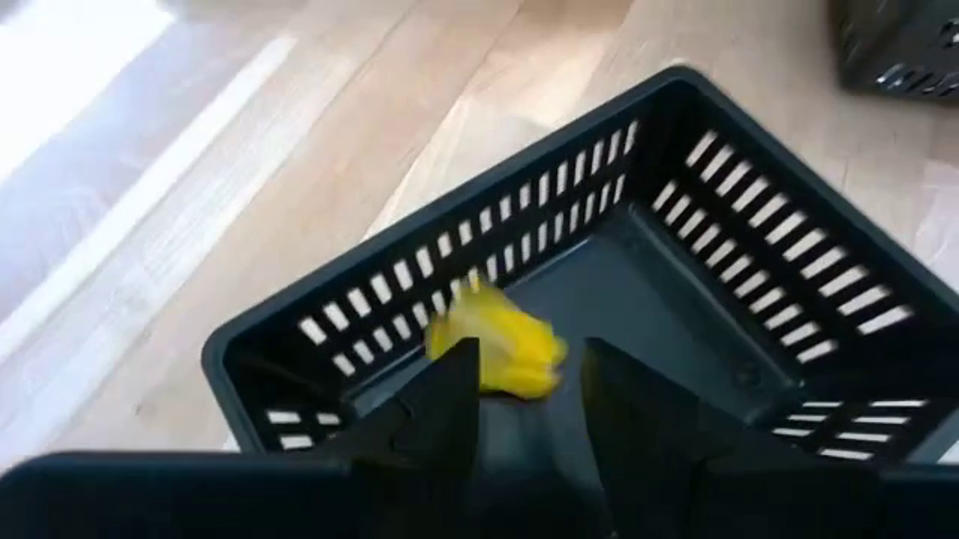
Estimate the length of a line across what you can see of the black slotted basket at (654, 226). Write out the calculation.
Real span ~ 16.6 cm
Edge pixels: (225, 324), (905, 253)
Span in pixels = sqrt((905 - 225)**2 + (324 - 253)**2) = 684 px
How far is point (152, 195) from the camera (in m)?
0.188
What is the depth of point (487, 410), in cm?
15.5
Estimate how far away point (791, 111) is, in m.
0.209
